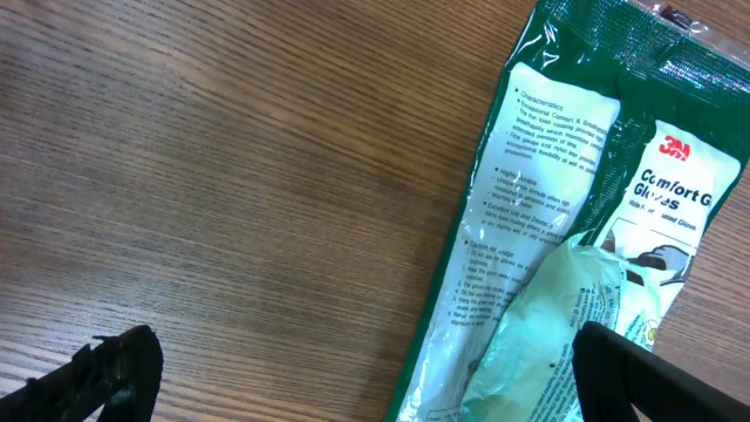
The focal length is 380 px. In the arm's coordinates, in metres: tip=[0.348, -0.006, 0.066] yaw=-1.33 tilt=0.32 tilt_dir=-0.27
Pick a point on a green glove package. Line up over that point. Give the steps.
Green glove package: at (613, 152)
Going straight down, the gripper lands at: (346, 255)
Gap right in the image ≈ 0.116 m
Gap up in the image ≈ 0.047 m
Image right, in the arm's axes = (cos(yaw), sin(yaw)) = (cos(-1.33), sin(-1.33)) = (0.238, -0.971)
Image up, in the arm's axes = (-sin(yaw), cos(yaw)) = (0.971, 0.238)
Move = gap right × image right + gap up × image up = 0.116 × (0.238, -0.971) + 0.047 × (0.971, 0.238) = (0.073, -0.101) m
Goal = tip + move = (0.348, -0.006) + (0.073, -0.101) = (0.421, -0.107) m
Length of the move = √(0.073² + (-0.101)²) = 0.125 m
Lined up already (within 0.02 m)? 0.125 ≥ 0.02, so no
